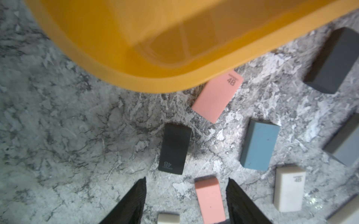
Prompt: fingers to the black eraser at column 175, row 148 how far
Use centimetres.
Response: ~3.1 cm

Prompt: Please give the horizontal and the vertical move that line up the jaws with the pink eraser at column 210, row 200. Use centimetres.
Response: 2.7 cm to the right / 4.4 cm down

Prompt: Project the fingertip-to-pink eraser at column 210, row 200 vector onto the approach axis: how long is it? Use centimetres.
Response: ~1.5 cm

